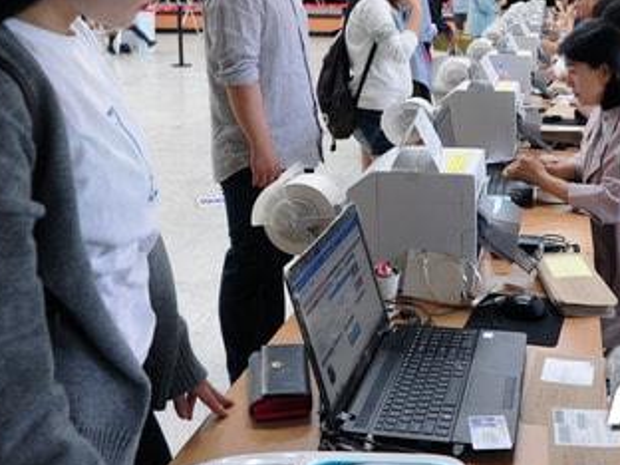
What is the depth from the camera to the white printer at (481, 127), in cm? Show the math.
Edge pixels: (434, 122), (518, 122)
Real size across the view ≈ 27.5 cm
Size in pixels = 518 - 434 = 84 px
Focal length ≈ 950 px
Depth = focal length × real size / size in pixels = 950 × 27.5 / 84 = 311.0 cm
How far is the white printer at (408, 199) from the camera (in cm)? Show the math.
Edge pixels: (347, 197), (480, 197)
Real size across the view ≈ 26.5 cm
Size in pixels = 480 - 347 = 133 px
Depth = focal length × real size / size in pixels = 950 × 26.5 / 133 = 189.3 cm
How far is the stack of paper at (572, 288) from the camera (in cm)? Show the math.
Edge pixels: (547, 253), (598, 317)
Real size across the view ≈ 16.6 cm
Size in pixels = √((598 - 547)² + (317 - 253)²) = 82 px
Depth = focal length × real size / size in pixels = 950 × 16.6 / 82 = 192.3 cm
